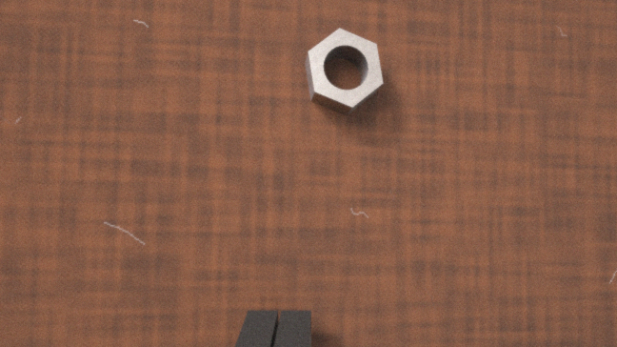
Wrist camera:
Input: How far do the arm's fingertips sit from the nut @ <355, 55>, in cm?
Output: Distance is 6.8 centimeters.
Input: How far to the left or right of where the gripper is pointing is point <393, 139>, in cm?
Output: Just about 2.7 centimeters right.
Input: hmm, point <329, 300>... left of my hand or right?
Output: Right.
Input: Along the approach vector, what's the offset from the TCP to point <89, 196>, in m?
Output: About 0.007 meters.
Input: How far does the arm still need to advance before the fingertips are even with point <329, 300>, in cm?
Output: About 0.7 centimeters, forward only.
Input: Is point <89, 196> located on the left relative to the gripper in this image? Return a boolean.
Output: true
